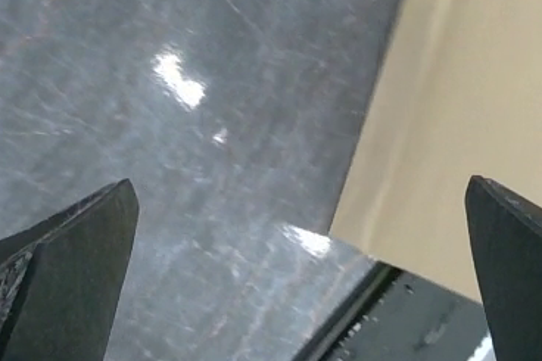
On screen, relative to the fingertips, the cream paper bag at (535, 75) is higher.
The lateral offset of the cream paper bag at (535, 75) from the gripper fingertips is 0.130 metres to the right.
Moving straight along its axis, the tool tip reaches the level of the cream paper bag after 0.144 metres.
